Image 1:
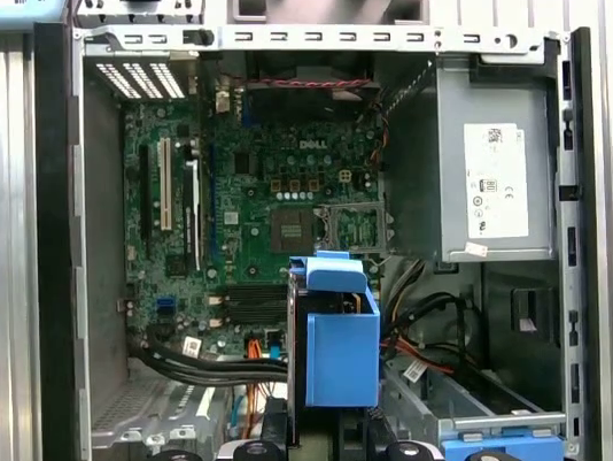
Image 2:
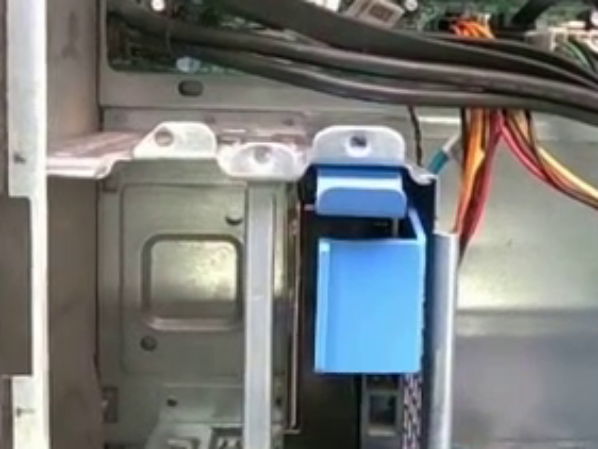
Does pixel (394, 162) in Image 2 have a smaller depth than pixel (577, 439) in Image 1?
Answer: Yep
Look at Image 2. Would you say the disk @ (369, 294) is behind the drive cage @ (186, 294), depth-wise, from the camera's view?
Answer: Nope
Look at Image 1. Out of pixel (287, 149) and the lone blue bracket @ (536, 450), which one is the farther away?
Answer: Pixel (287, 149)
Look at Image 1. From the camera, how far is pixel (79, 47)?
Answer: About 283 millimetres
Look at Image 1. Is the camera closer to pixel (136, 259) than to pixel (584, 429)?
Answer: Nope
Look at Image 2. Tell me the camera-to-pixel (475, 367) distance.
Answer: About 329 millimetres
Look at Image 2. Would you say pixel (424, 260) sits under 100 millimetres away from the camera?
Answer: Nope
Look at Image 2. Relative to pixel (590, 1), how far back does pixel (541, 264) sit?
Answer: About 56 millimetres
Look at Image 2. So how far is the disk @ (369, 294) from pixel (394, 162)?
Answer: About 26 millimetres
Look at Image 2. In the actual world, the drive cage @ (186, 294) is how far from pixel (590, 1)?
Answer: About 177 millimetres
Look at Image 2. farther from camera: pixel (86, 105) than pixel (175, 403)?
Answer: Nope
